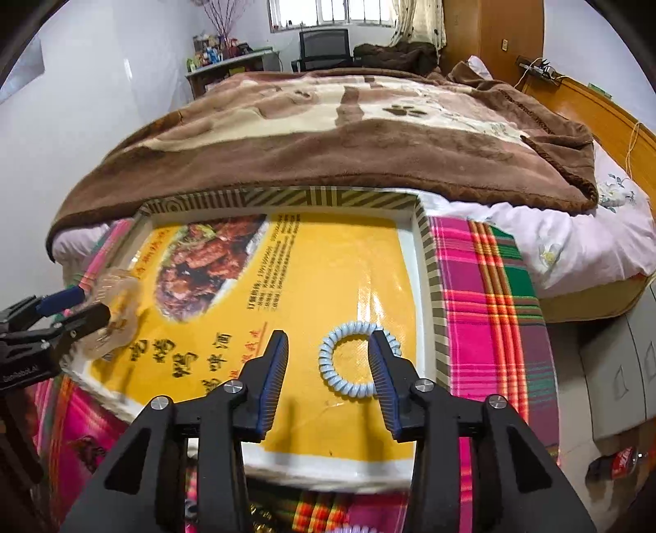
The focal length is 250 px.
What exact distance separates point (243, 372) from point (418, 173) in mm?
418

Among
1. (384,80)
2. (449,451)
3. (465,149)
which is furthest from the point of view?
(384,80)

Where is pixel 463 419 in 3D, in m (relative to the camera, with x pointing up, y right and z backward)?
(-0.045, 0.043, -0.061)

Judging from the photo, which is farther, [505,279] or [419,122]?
[419,122]

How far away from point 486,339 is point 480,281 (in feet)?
0.183

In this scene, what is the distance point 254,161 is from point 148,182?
24.8cm

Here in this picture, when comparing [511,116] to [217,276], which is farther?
[511,116]

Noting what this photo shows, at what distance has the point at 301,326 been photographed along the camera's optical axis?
0.592ft

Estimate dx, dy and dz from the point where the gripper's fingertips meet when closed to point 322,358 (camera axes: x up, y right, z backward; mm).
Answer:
(-18, -3, -30)

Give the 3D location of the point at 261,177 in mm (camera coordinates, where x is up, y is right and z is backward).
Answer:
(164, -108, -392)

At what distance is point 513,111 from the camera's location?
2.351 feet

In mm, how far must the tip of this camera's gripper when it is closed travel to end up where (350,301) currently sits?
66

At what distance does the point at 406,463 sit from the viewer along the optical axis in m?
0.117

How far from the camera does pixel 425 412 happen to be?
6.6cm

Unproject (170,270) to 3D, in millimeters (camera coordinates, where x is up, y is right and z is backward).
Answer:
(4, -160, -224)

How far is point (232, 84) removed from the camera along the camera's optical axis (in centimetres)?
101.6

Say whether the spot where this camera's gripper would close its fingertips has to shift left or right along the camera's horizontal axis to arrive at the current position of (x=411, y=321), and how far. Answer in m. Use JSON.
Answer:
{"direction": "right", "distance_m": 0.062}

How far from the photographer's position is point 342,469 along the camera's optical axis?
12.0 centimetres

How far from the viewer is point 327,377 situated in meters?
0.151

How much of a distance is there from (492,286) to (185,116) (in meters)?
0.912

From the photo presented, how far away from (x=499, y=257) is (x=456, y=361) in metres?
0.125

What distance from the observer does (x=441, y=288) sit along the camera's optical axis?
15.3 cm

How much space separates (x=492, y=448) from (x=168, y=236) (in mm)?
334

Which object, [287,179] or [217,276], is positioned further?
[287,179]

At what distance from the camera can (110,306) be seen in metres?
0.154

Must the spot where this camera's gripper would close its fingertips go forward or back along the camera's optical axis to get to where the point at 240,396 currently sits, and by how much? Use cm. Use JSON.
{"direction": "back", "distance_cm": 5.7}

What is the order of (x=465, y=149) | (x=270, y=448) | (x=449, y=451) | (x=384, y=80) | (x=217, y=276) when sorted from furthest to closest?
(x=384, y=80) → (x=465, y=149) → (x=217, y=276) → (x=270, y=448) → (x=449, y=451)
